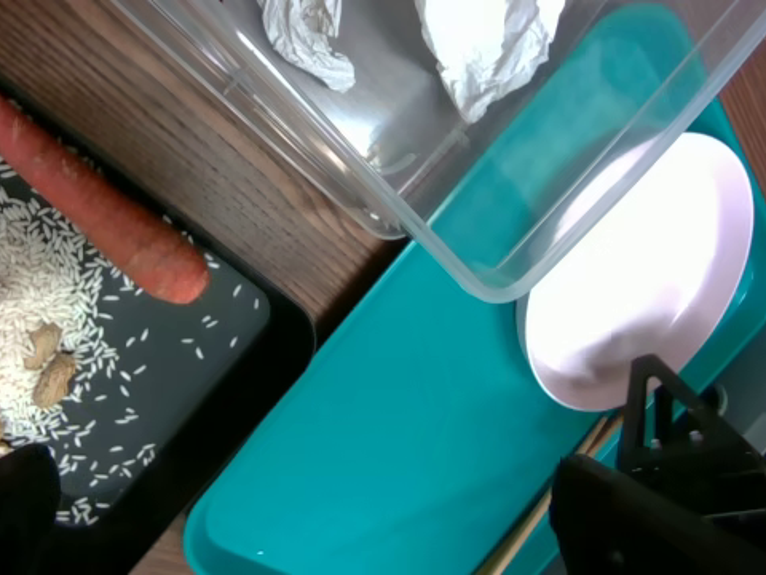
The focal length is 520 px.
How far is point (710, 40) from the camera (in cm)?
19.0
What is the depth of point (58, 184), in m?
0.202
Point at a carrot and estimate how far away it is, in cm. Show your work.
Location: (136, 240)
Endpoints: (46, 200), (81, 160)
Size in pixels = √((81 − 46)² + (200 − 160)²) = 53 px
Actual size ≈ 2.1 cm
Depth = focal length × actual size ÷ size in pixels = 520 × 2.1 ÷ 53 = 20.6 cm
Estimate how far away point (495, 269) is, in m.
0.194
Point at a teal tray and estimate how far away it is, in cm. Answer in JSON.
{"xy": [385, 478], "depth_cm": 34.1}
